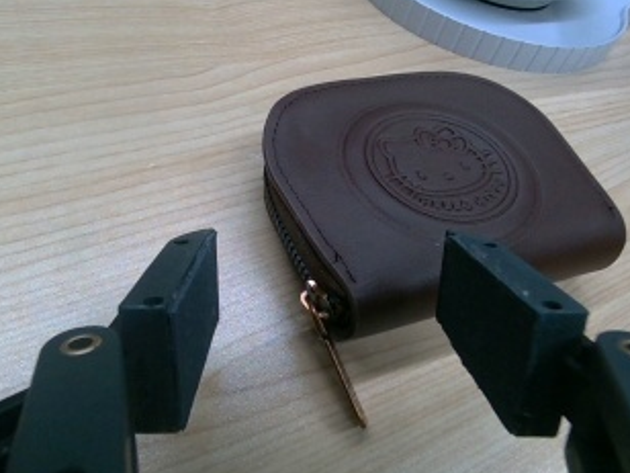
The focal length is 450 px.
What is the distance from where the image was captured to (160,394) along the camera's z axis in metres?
0.07

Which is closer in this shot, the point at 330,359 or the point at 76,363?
the point at 76,363

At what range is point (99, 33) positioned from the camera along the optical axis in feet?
0.63

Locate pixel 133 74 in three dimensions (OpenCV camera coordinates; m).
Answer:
(-0.075, -0.067, 0.180)

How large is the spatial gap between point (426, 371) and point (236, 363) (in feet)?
0.18

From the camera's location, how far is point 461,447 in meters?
0.12

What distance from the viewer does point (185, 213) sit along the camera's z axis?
0.14m

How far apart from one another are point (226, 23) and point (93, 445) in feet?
0.70

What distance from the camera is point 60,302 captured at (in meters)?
0.12

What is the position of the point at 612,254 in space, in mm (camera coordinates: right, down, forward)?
(94, 6, 145)

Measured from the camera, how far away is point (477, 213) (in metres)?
0.13

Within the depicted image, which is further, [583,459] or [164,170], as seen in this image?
[164,170]

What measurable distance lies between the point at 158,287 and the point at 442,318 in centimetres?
6.8

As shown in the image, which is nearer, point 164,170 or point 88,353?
point 88,353

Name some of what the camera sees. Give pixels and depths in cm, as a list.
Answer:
- brown zipped coin pouch [434, 197]: 13.5 cm

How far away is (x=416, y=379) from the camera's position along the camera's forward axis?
129 millimetres

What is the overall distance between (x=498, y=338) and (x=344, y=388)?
0.05m

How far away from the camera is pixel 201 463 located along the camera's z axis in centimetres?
10.4
